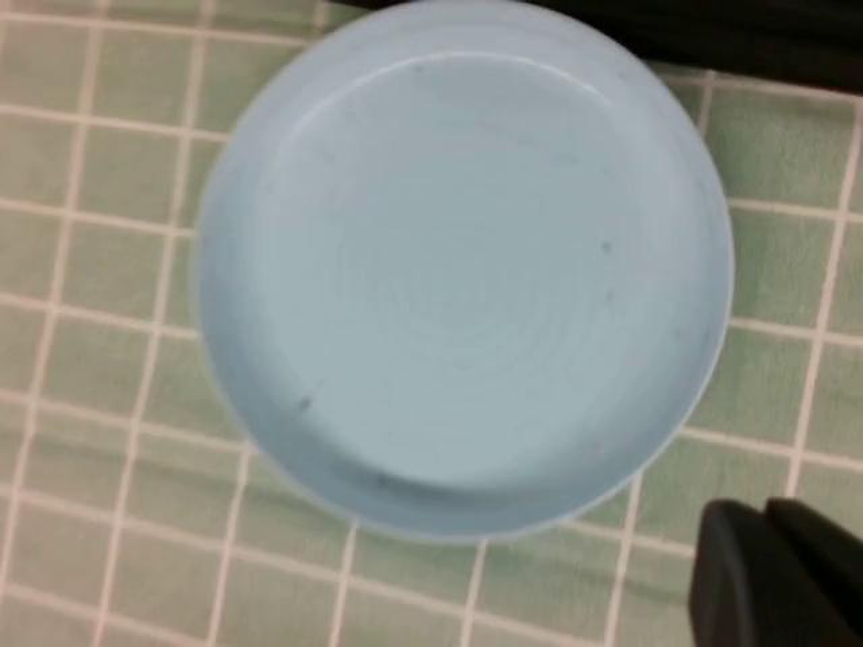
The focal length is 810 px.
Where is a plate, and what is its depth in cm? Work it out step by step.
Location: (465, 259)
Endpoints: (199, 309), (728, 226)
Span in the image = √((728 - 199)² + (309 - 226)²) = 535 px
True span ≈ 21.2 cm
Depth = focal length × true span / span in the image = 810 × 21.2 / 535 = 32.1 cm
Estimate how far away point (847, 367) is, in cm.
29.4
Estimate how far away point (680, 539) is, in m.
0.307
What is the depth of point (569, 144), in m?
0.313
